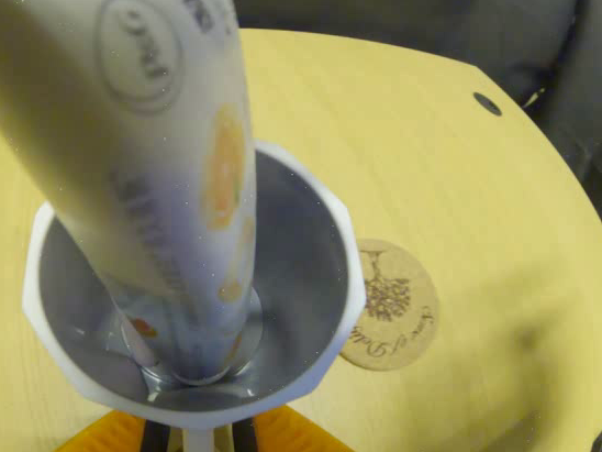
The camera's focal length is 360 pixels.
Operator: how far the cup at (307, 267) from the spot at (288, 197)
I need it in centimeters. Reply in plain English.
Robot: approx 2.5 cm
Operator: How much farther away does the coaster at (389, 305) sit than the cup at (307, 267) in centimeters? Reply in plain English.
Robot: The coaster at (389, 305) is 11.7 cm farther back.
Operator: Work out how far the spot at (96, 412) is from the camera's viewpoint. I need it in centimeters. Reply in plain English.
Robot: That's 13.4 cm.
